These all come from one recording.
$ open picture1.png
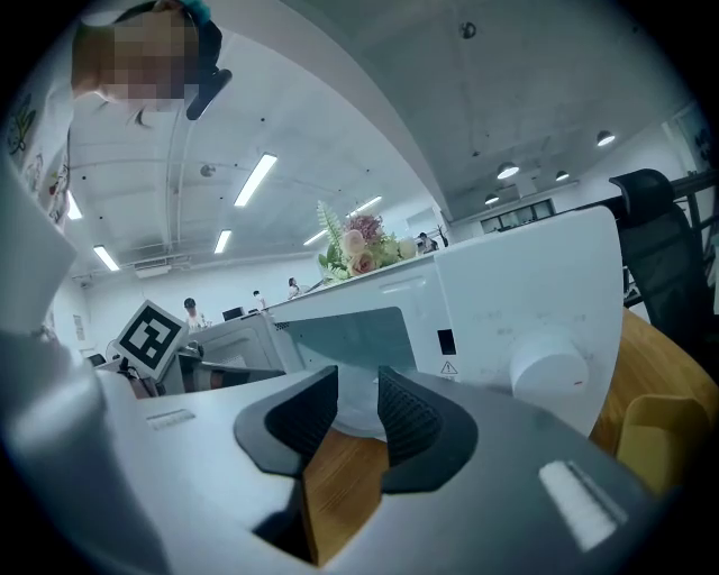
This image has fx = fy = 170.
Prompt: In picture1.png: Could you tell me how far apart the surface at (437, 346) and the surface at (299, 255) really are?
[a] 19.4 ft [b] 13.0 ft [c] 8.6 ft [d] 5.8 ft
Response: a

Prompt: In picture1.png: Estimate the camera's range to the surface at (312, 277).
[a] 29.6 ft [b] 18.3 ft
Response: b

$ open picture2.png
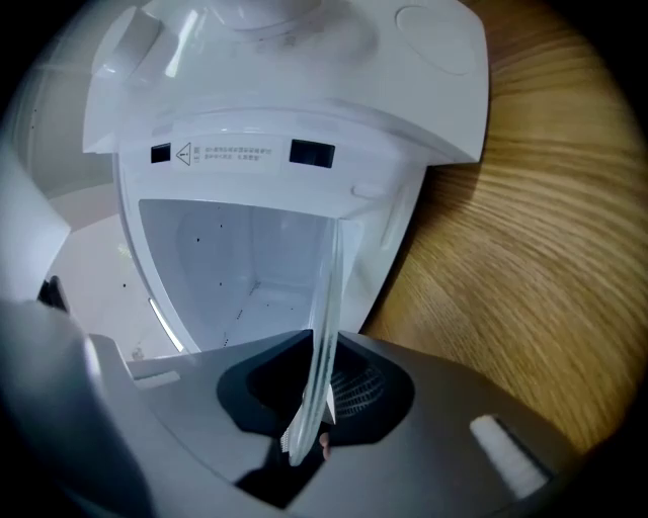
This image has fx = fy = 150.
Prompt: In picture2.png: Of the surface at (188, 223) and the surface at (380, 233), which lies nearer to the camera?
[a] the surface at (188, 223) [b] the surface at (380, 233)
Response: b

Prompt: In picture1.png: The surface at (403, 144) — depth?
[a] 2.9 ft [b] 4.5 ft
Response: b

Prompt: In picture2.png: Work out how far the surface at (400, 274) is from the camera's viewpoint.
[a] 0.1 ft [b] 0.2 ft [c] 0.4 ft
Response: c

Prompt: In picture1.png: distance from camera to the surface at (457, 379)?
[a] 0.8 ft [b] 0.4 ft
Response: b

